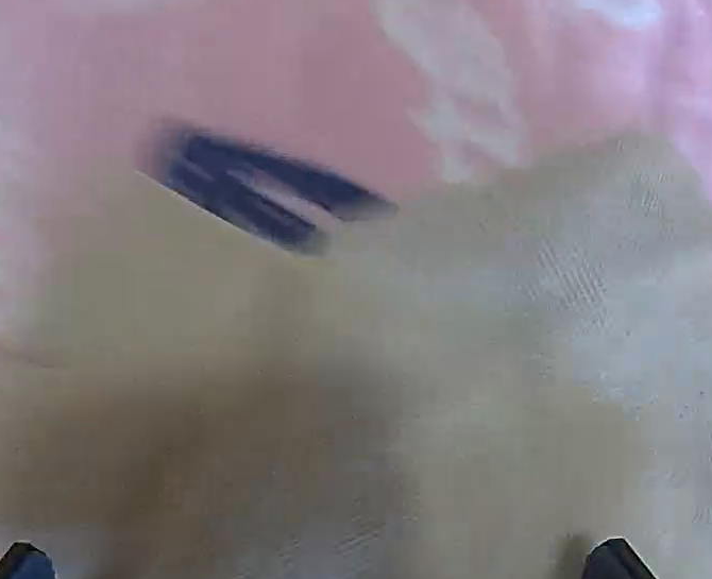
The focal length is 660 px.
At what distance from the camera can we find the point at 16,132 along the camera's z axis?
0.756 feet

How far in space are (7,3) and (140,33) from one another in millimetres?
68

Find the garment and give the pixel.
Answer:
(424, 506)

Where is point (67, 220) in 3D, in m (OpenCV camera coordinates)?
(-0.105, -0.028, 0.225)

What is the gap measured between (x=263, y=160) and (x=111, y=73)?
2.90 inches

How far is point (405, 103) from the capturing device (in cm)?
25.3

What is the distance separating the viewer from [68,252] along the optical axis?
223 millimetres

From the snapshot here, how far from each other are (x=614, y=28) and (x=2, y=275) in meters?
0.283

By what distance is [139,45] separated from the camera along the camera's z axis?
0.244 metres

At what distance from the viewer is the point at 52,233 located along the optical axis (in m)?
0.224

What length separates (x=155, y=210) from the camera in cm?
22.9

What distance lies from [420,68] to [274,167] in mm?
74

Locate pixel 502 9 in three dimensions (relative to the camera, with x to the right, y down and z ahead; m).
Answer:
(0.066, -0.126, 0.270)

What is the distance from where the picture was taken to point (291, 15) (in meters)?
0.255

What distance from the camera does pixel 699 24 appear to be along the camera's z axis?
286 mm
